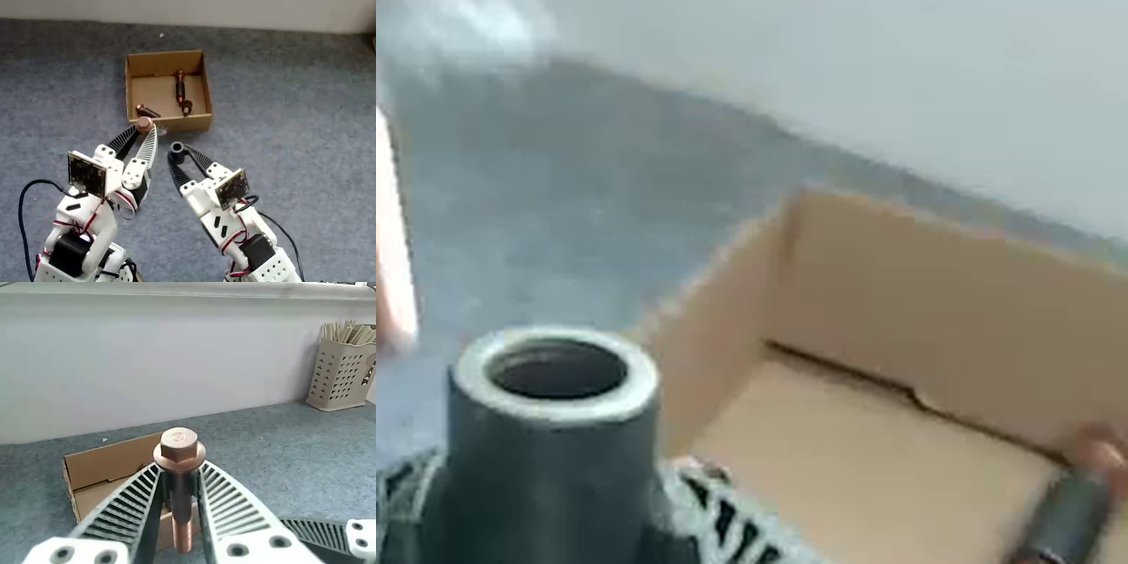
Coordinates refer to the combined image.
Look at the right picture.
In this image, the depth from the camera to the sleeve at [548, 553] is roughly 10.8 cm.
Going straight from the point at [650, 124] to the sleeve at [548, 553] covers 44.7 cm.
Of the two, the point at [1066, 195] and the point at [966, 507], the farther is the point at [1066, 195].
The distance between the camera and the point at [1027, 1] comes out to 48.2 cm.
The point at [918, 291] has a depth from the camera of 37.5 cm.
